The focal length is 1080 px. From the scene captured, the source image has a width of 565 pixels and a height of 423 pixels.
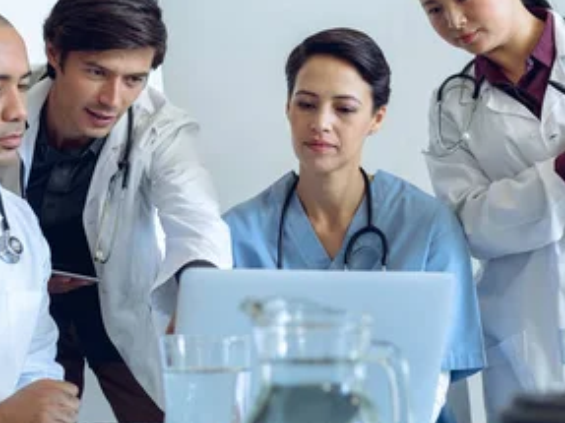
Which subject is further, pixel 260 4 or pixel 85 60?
pixel 260 4

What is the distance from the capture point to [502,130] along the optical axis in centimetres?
218

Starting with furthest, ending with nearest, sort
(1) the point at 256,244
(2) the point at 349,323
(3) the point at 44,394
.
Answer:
(1) the point at 256,244, (3) the point at 44,394, (2) the point at 349,323

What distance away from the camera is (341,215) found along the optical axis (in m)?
2.08

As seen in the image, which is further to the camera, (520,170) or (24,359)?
(520,170)

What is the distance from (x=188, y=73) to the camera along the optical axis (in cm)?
318

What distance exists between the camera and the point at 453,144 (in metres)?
2.25

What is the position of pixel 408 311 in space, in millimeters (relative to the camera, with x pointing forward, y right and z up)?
(1243, 146, -116)

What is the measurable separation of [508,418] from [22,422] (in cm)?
97

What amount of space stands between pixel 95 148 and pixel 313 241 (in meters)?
0.52

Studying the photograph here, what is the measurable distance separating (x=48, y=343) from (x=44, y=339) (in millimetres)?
14

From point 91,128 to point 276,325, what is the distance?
1473 millimetres

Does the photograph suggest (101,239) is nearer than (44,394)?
No

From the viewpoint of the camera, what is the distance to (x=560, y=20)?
7.30ft

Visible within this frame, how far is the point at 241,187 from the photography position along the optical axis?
3.12 m

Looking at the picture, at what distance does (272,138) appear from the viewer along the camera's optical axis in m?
3.12

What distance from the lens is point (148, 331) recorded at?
2208mm

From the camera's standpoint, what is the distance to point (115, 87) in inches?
81.8

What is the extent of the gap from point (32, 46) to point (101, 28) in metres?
0.77

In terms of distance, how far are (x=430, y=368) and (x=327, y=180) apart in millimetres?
852

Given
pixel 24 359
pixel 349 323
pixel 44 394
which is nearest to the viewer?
pixel 349 323

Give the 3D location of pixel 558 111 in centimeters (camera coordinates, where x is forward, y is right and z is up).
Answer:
(213, 55, 20)

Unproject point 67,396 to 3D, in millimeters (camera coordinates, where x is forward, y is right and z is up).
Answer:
(1434, -284, -245)
